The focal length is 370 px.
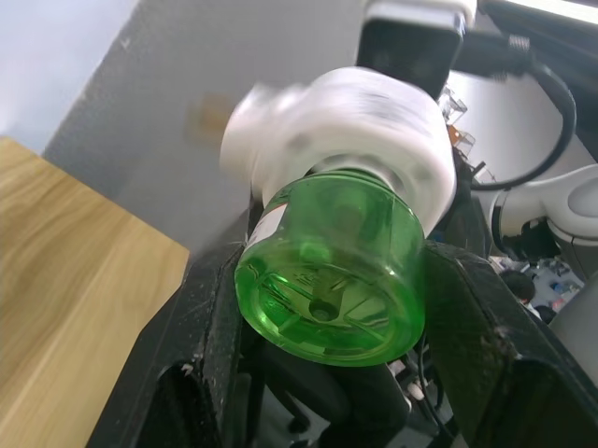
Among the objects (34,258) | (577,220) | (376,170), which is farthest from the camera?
(34,258)

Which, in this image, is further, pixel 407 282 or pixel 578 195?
pixel 578 195

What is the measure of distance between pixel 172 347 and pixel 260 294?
26 mm

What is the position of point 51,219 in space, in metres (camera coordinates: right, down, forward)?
(-0.291, -0.003, 0.435)

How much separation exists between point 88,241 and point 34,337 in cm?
15.7

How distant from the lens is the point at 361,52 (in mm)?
162

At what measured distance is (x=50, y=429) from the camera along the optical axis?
0.275 m

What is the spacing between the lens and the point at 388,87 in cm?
12.1

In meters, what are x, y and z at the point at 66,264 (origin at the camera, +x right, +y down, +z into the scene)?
(-0.254, 0.046, 0.404)

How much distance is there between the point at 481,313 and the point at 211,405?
49 mm

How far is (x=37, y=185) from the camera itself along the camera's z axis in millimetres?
462

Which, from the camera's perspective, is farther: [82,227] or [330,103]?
[82,227]

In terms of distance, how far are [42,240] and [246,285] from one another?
41.8 centimetres

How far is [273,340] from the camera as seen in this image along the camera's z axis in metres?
0.090

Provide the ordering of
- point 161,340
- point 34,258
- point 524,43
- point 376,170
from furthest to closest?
point 34,258 > point 524,43 > point 376,170 > point 161,340

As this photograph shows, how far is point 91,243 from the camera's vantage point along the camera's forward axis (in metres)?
0.456

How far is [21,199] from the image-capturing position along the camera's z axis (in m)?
0.424

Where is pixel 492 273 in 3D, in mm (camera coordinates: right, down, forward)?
(38, 10, 73)

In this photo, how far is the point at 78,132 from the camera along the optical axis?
0.669 m

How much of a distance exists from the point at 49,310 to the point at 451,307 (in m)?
0.391

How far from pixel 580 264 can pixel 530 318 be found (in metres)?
0.242

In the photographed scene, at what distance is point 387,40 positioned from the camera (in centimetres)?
15.4

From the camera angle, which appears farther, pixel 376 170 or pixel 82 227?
pixel 82 227
